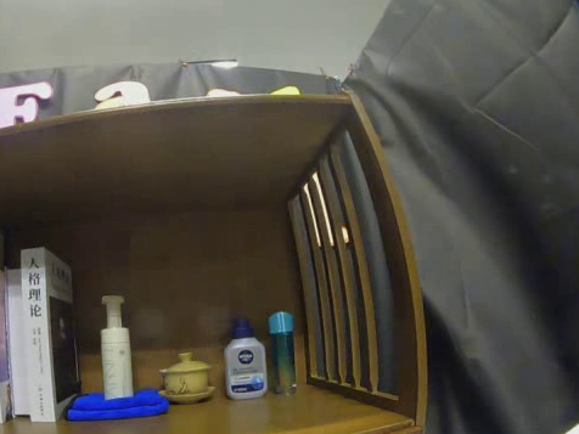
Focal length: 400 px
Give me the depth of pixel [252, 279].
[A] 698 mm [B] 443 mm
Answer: A
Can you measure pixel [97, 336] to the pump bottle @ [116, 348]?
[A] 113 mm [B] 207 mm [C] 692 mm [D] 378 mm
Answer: A
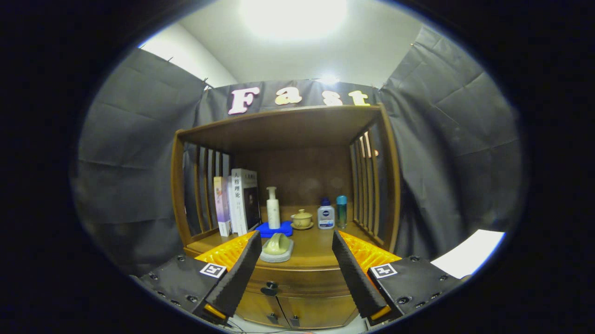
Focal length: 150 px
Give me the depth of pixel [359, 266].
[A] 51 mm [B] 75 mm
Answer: B
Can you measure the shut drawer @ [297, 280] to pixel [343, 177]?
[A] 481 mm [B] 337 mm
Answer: A
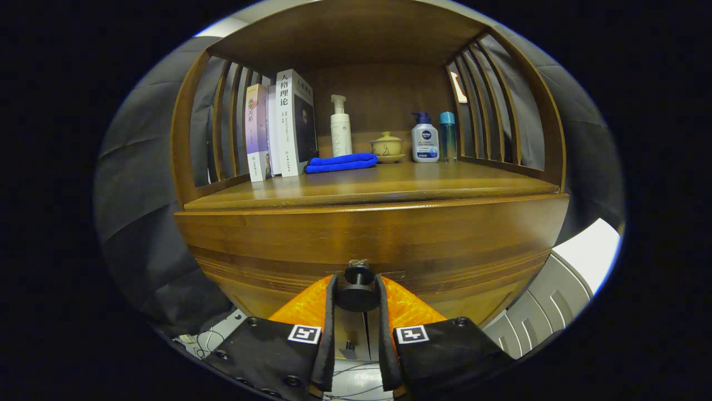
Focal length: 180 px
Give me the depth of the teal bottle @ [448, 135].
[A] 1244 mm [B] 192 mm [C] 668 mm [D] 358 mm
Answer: D
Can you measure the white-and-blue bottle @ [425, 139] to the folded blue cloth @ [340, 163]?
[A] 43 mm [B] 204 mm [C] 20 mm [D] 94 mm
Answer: B
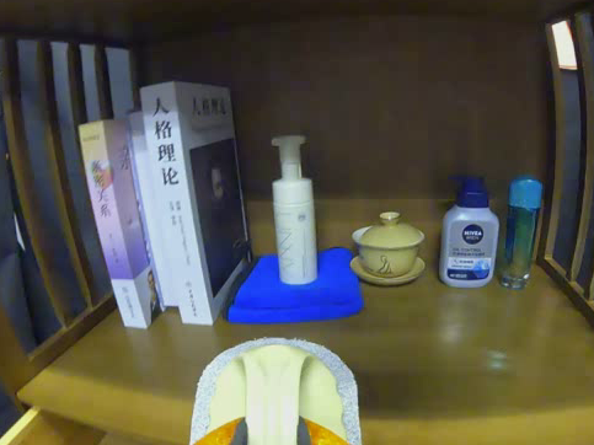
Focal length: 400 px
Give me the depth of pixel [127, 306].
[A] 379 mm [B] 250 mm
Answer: A
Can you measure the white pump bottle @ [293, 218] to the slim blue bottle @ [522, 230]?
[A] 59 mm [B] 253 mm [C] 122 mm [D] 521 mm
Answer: B
